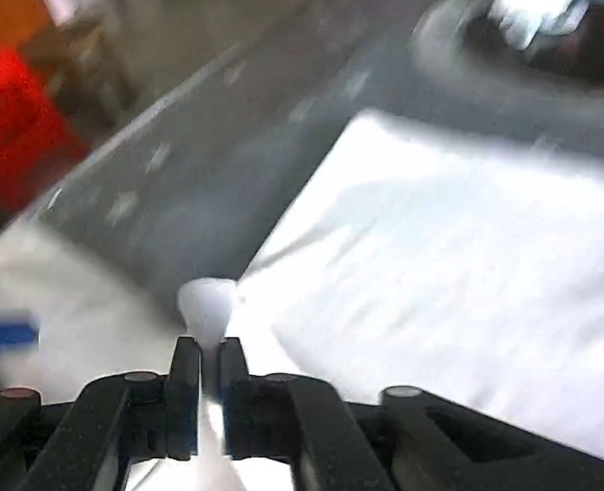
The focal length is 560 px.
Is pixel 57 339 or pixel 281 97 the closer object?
pixel 57 339

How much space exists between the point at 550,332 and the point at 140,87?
2284 millimetres

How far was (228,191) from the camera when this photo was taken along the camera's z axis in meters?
0.395

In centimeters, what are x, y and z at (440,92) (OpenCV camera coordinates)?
(11.4, -11.9, 43.1)

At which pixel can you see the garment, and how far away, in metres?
(508, 265), 0.284 metres

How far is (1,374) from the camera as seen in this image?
30.2cm

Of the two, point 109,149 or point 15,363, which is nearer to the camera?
point 15,363

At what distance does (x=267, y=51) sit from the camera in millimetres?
565

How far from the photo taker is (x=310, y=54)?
21.14 inches

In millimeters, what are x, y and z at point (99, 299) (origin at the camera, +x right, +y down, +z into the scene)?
(-123, 34, 329)

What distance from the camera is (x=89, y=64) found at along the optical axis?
186.4cm

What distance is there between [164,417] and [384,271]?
217mm

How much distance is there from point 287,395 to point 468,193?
26.2cm

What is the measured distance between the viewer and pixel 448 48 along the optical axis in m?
0.483

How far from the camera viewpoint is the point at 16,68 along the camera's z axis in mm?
1619

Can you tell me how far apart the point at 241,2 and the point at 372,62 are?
2.595 m

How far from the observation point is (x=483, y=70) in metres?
0.443

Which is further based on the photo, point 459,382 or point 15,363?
point 15,363
